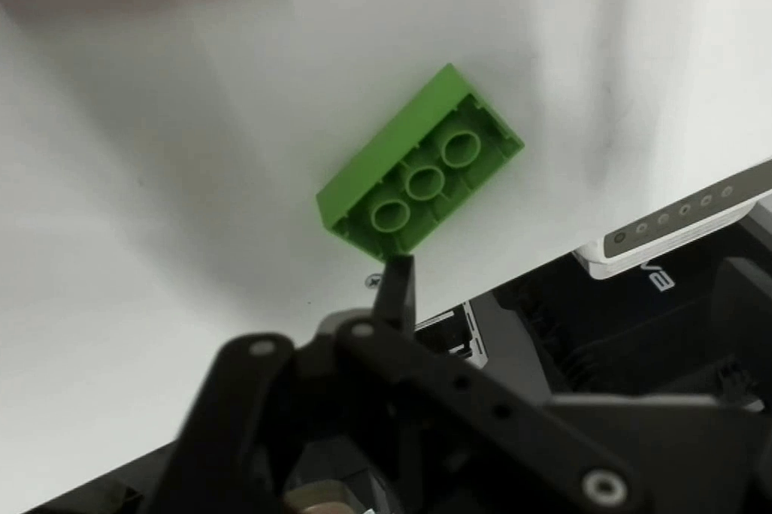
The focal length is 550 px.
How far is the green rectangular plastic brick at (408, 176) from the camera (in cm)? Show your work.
Actual size ≈ 6.6 cm
Edges: (342, 238), (486, 104)
Size in pixels = √((486 - 342)² + (238 - 104)²) = 197 px
Depth = focal length × actual size / size in pixels = 550 × 6.6 / 197 = 18.4 cm
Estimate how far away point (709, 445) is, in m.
0.09
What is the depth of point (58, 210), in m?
0.17
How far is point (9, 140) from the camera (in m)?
0.15
